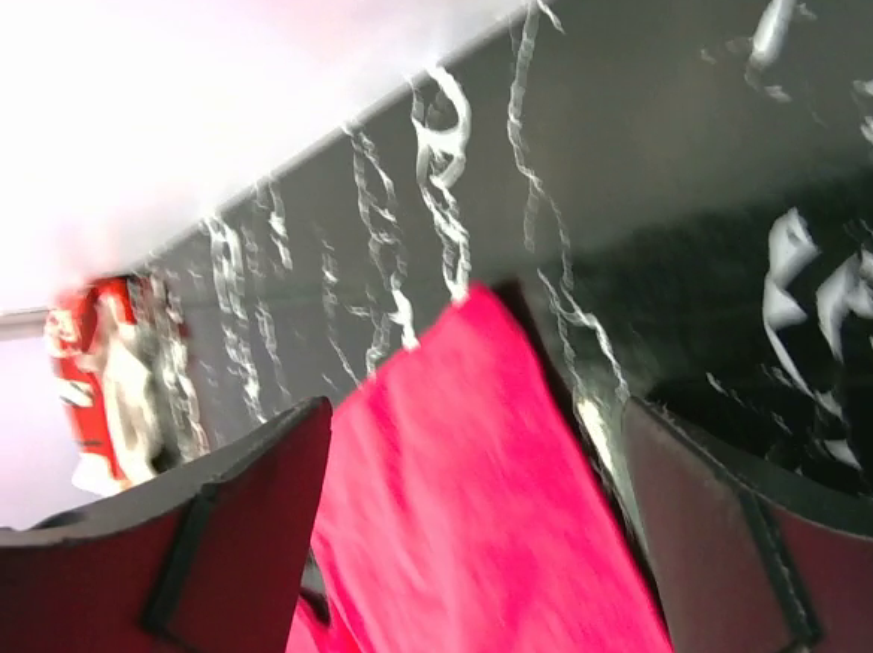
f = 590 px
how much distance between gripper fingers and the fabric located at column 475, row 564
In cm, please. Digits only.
8.5

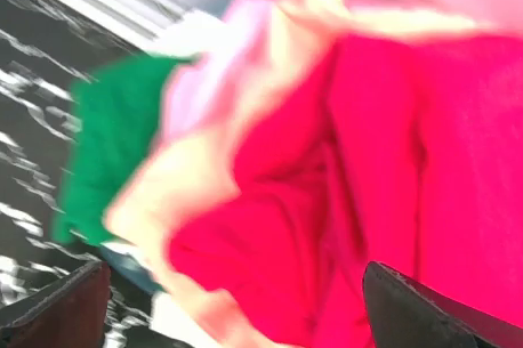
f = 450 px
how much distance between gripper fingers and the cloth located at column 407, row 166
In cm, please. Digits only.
12.1

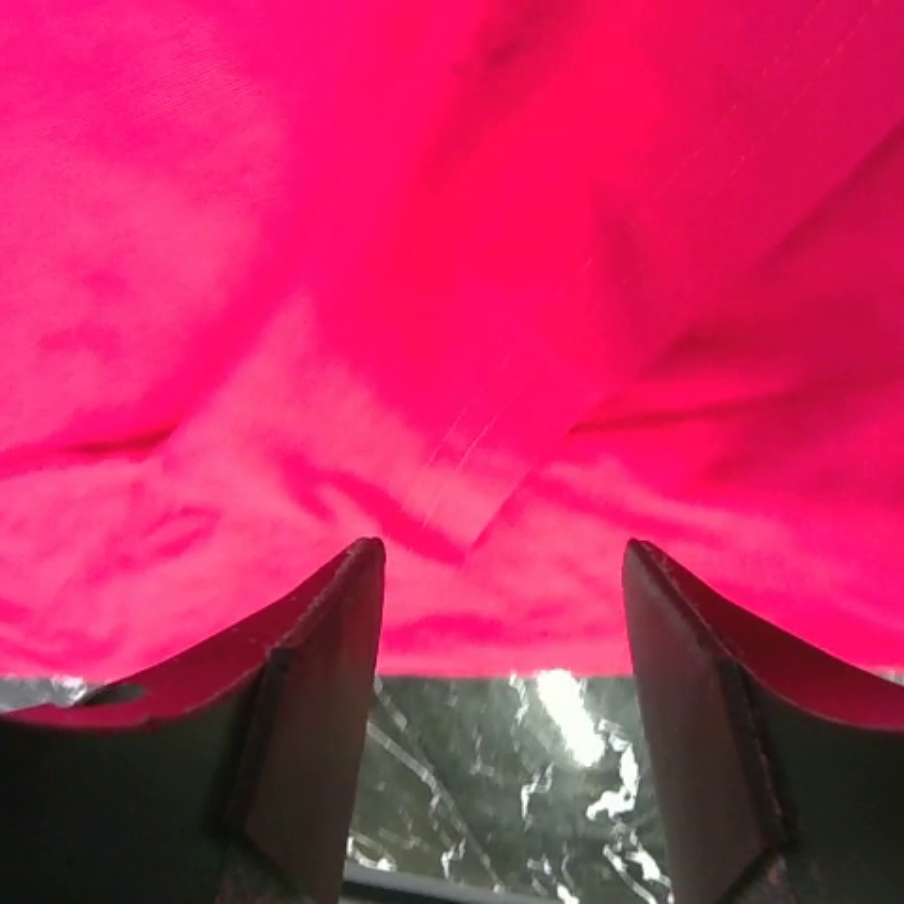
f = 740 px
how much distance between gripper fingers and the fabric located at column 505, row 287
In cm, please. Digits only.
5.6

